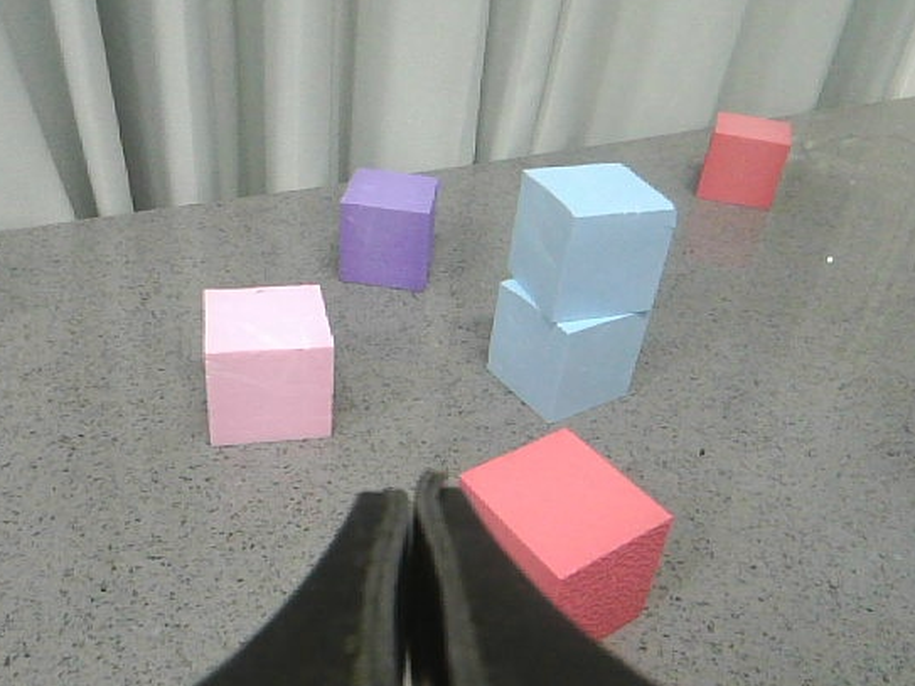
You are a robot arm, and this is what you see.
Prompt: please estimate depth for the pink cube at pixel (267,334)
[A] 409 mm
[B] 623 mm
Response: [A] 409 mm

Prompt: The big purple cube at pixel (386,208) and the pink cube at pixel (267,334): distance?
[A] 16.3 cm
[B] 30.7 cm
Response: [A] 16.3 cm

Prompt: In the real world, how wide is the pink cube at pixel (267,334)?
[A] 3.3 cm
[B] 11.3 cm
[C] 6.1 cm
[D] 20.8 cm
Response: [C] 6.1 cm

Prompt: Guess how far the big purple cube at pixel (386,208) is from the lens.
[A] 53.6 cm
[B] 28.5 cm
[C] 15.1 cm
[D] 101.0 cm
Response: [A] 53.6 cm

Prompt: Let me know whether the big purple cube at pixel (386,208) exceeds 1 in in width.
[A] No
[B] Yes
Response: [B] Yes

